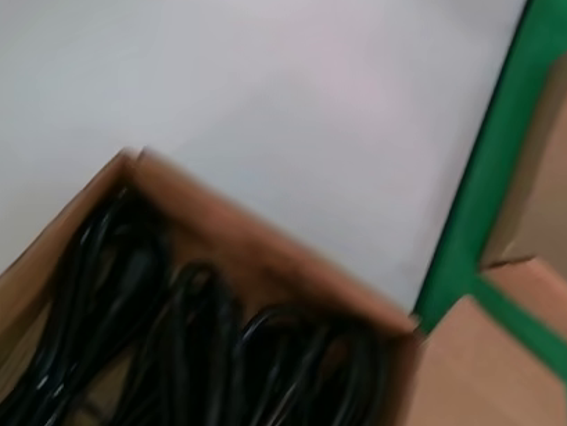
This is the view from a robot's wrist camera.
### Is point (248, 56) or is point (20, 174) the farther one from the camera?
Point (248, 56) is the more distant one.

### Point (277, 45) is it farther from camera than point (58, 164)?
Yes

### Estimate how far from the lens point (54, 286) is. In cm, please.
That's 28.6 cm.

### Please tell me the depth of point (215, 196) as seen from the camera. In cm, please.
28.1 cm from the camera.

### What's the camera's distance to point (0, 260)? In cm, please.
About 28.7 cm from the camera.

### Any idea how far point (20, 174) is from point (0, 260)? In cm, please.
Close to 5.0 cm.

